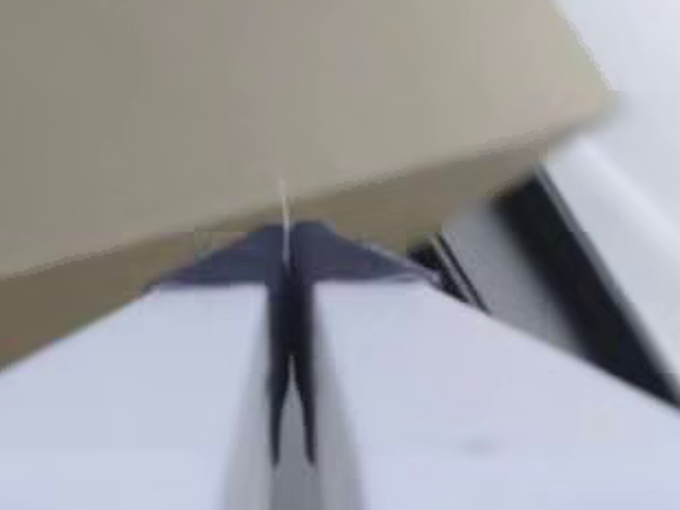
In this image, the depth of the spot at pixel column 396, row 120 is roughly 37 cm.
The photo places the spot at pixel column 625, row 137 at a depth of 85 cm.
Seen from the camera, the spot at pixel column 623, row 60 lies at a depth of 82 cm.
Along the depth axis, the spot at pixel column 433, row 27 lies beyond the spot at pixel column 272, row 215 by 13 cm.
Looking at the spot at pixel column 590, row 303 and the spot at pixel column 89, row 62, what sits nearer the lens is the spot at pixel column 89, row 62.
